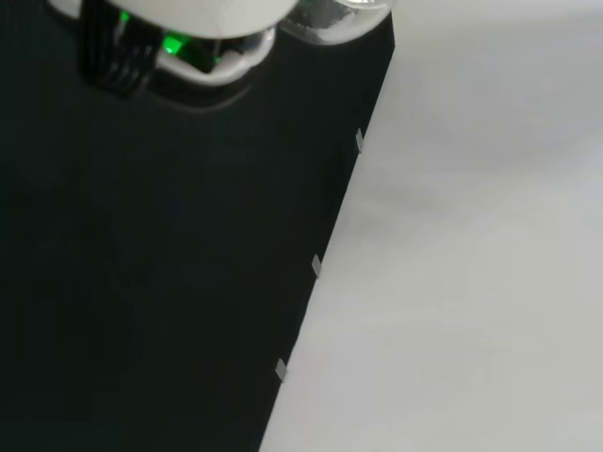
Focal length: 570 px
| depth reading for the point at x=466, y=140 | 36.1 inches |
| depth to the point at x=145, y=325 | 19.3 inches |
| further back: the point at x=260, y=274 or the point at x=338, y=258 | the point at x=338, y=258 |
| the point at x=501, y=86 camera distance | 37.4 inches |
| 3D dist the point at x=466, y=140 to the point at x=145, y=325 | 24.4 inches |
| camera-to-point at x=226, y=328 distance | 24.8 inches |
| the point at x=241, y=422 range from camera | 27.5 inches |
